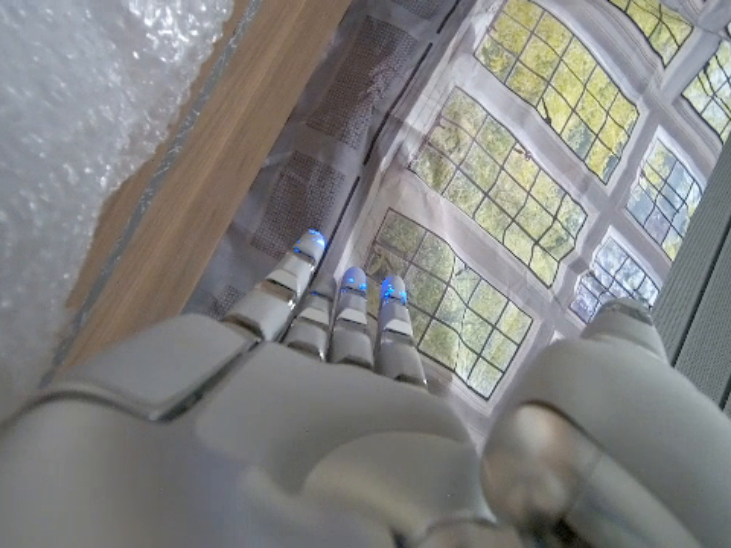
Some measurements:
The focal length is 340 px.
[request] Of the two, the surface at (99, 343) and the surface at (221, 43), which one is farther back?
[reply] surface at (99, 343)
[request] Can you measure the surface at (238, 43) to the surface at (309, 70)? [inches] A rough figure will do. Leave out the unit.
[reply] 10
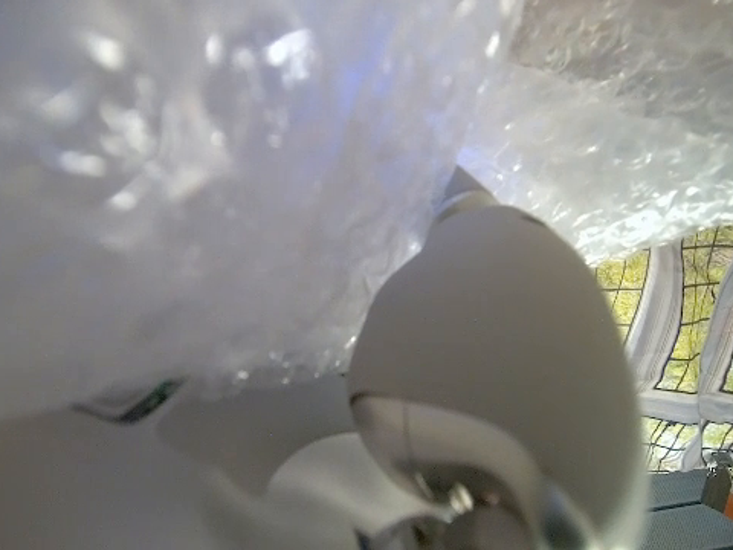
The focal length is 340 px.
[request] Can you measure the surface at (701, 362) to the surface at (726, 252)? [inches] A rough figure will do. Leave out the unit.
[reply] 9
